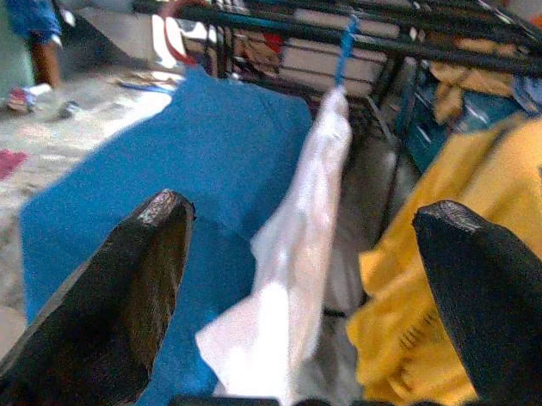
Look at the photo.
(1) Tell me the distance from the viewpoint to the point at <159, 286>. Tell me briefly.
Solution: Around 0.079 metres.
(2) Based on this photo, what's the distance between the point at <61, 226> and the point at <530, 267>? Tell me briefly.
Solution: About 0.358 metres.
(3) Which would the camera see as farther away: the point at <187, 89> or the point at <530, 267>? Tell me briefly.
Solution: Farther: the point at <187, 89>
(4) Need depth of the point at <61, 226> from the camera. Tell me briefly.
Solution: It's roughly 0.327 metres from the lens.
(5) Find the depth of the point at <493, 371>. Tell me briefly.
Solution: It's about 0.073 metres away.
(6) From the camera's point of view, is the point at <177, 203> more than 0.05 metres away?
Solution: yes
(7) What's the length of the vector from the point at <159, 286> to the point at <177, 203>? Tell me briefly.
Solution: ~0.021 metres
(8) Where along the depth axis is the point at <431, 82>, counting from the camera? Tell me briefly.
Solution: 0.956 metres, roughly.
